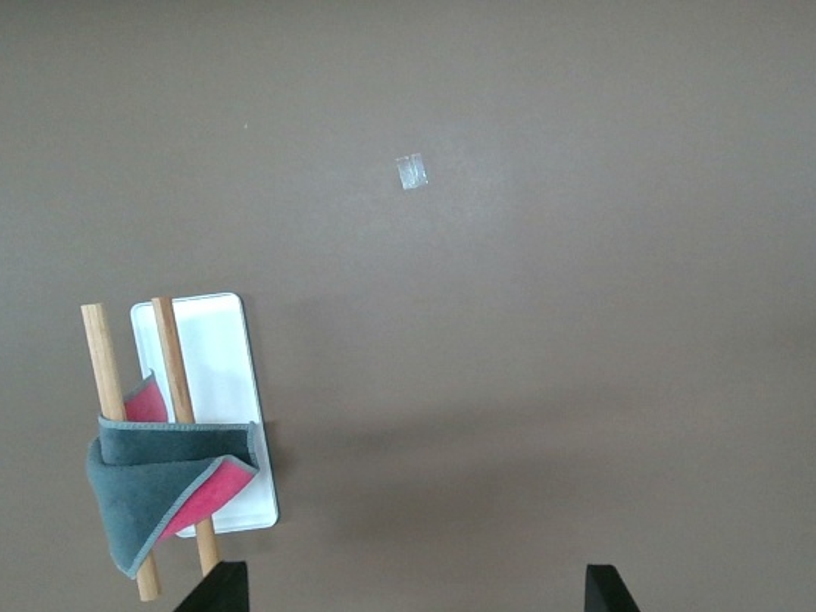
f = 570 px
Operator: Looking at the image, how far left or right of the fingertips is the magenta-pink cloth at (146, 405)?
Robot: Probably 0.262 m to the left.
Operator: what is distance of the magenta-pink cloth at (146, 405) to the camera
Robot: Roughly 0.497 m.
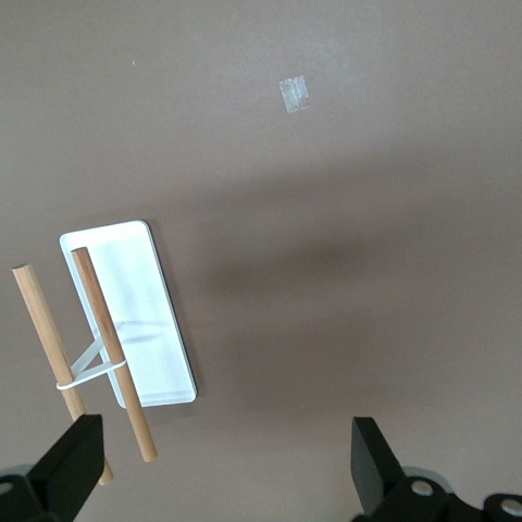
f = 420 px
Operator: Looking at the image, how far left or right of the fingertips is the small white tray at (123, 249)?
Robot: Probably 0.141 m to the left.
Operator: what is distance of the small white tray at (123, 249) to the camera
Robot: Roughly 0.479 m.
